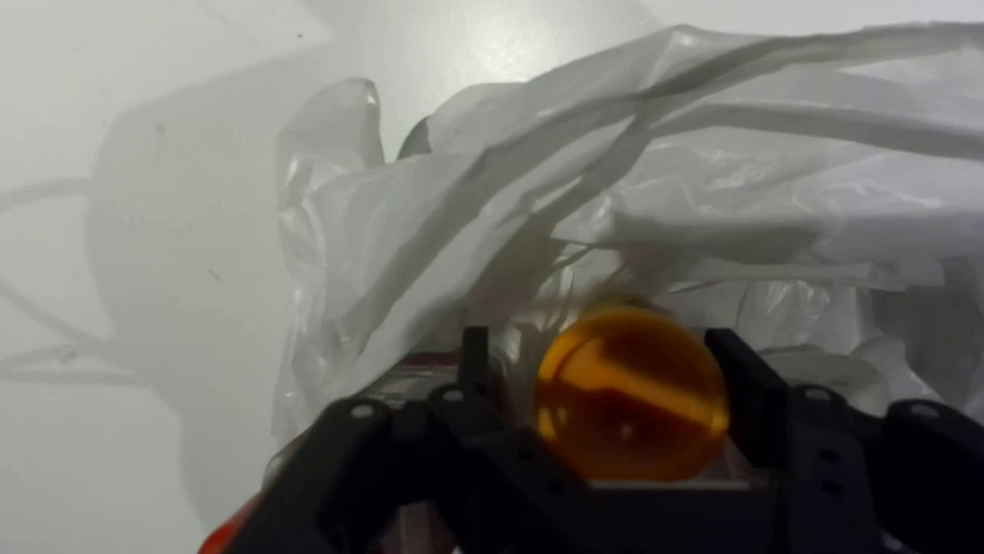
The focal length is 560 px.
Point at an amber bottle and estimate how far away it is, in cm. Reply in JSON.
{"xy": [630, 393], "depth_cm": 14.9}
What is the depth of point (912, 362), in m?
0.178
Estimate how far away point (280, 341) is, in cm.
24.0
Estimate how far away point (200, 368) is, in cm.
25.3
